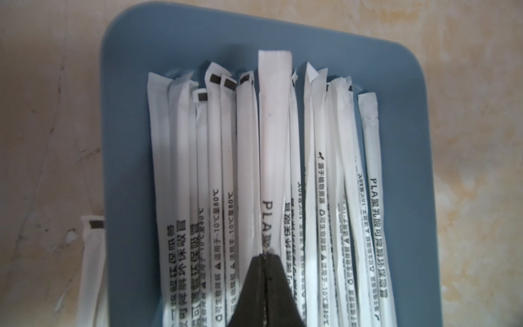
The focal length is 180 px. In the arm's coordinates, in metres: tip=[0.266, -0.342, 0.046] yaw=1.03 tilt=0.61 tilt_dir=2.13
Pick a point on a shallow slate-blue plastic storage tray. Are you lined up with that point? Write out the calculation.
Shallow slate-blue plastic storage tray: pixel (166, 39)
Going straight down, the gripper lands at: (252, 248)
Offset right in the picture ≈ -0.051 m
Offset up in the picture ≈ 0.110 m
Picture right, in the arm's axes = (cos(yaw), sin(yaw)) = (cos(1.03), sin(1.03)) = (0.515, 0.857)
Picture up, in the arm's axes = (-sin(yaw), cos(yaw)) = (-0.857, 0.515)
Move = offset right · picture right + offset up · picture up = -0.051 · (0.515, 0.857) + 0.110 · (-0.857, 0.515) = (-0.121, 0.013) m
New position = tip + move = (0.266, -0.342) + (-0.121, 0.013) = (0.145, -0.329) m
Length of the move = √((-0.121)² + 0.013²) = 0.122 m
Lined up (within 0.02 m)? 0.122 ≥ 0.02, so no
